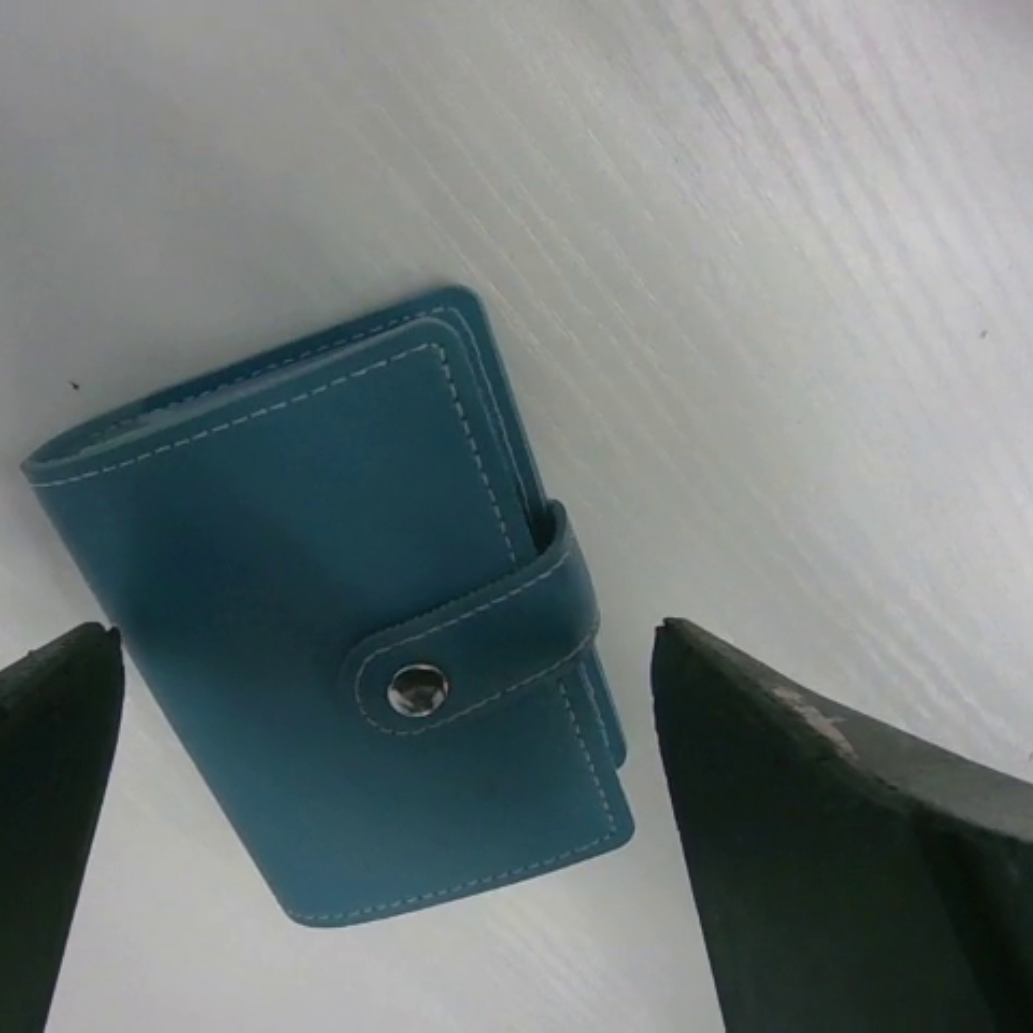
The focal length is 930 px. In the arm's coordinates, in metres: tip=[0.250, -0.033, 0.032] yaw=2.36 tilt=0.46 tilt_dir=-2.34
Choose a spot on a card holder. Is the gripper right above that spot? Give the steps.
Card holder: at (315, 528)
Spot straight below the gripper: (383, 635)
Offset right in the picture ≈ -0.010 m
Offset up in the picture ≈ 0.018 m
Picture right, in the arm's axes = (cos(yaw), sin(yaw)) = (cos(2.36), sin(2.36)) = (-0.710, 0.704)
Picture up, in the arm's axes = (-sin(yaw), cos(yaw)) = (-0.704, -0.710)
Move = offset right * picture right + offset up * picture up = -0.010 * (-0.710, 0.704) + 0.018 * (-0.704, -0.710) = (-0.006, -0.020) m
New position = tip + move = (0.250, -0.033) + (-0.006, -0.020) = (0.244, -0.053) m
Length of the move = sqrt((-0.006)^2 + (-0.020)^2) = 0.021 m
Lined up (within 0.02 m)? 0.021 >= 0.02, so no
